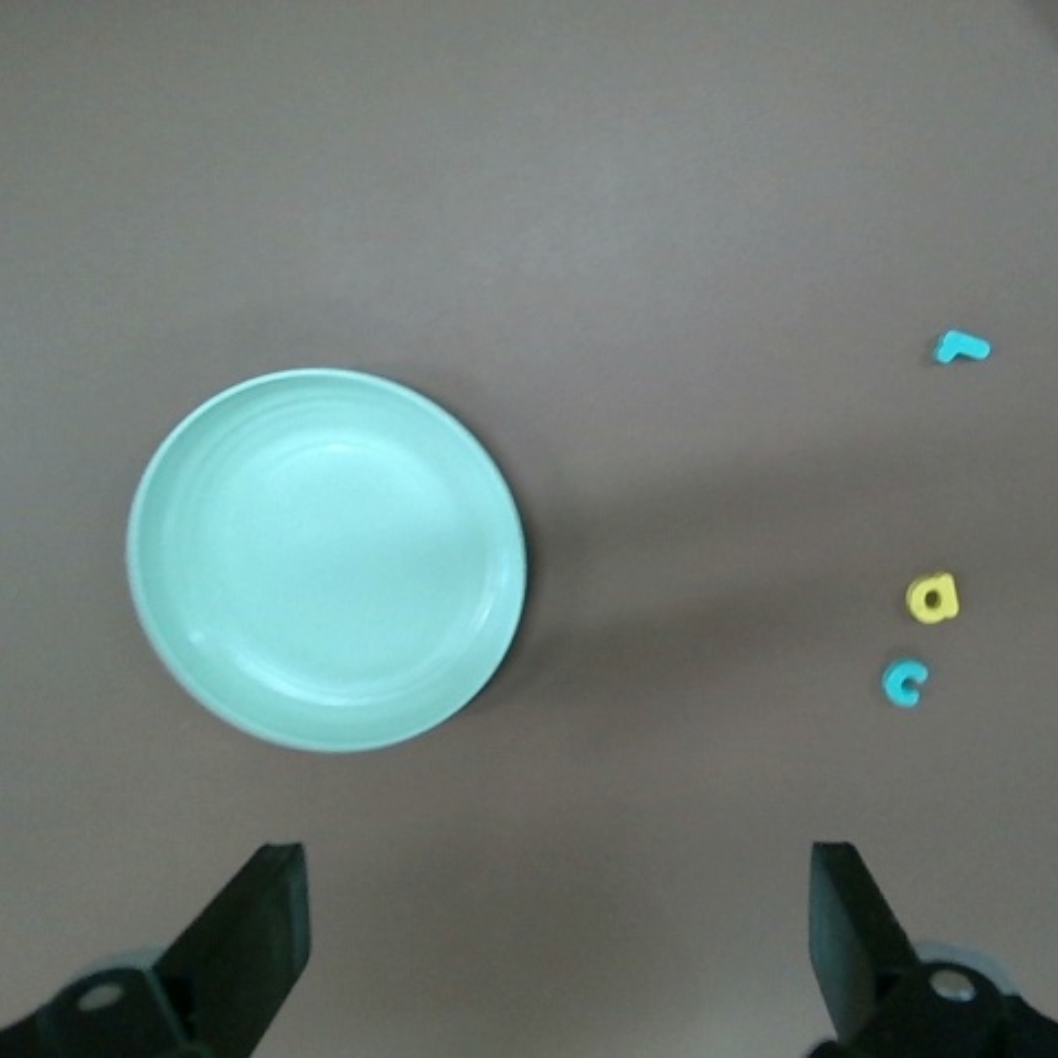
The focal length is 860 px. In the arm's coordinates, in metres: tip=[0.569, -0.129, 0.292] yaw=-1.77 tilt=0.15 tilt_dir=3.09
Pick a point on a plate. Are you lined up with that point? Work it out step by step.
Plate: at (327, 541)
Where the gripper would land: (582, 526)
Offset right in the picture ≈ -0.134 m
Offset up in the picture ≈ -0.003 m
Picture right, in the arm's axes = (cos(yaw), sin(yaw)) = (cos(-1.77), sin(-1.77)) = (-0.198, -0.980)
Picture up, in the arm's axes = (-sin(yaw), cos(yaw)) = (0.980, -0.198)
Move = offset right × picture right + offset up × picture up = -0.134 × (-0.198, -0.980) + (-0.003) × (0.980, -0.198) = (0.024, 0.132) m
New position = tip + move = (0.569, -0.129) + (0.024, 0.132) = (0.593, 0.003) m
Length of the move = √(0.024² + 0.132²) = 0.134 m
Lined up (within 0.02 m)? 0.134 ≥ 0.02, so no
